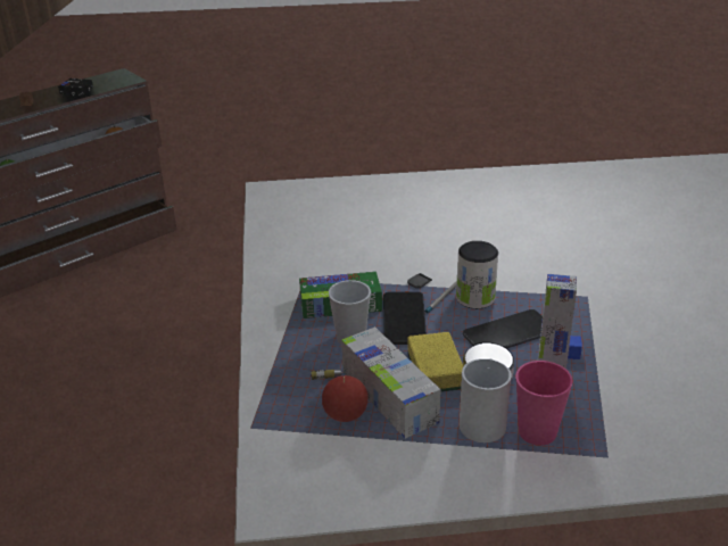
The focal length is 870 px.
The distance from the camera to the box at (391, 382) is 1.4 m.
The z-distance from the camera to pixel (418, 196) is 2.0 m.
The cup at (349, 313) sits 1.5 m from the camera.
distance from pixel (418, 196) to the sponge at (437, 360) is roughly 0.6 m
Pixel (365, 406) sits 1.4 m from the camera.
The camera is separated from pixel (400, 428) by 1.3 m.
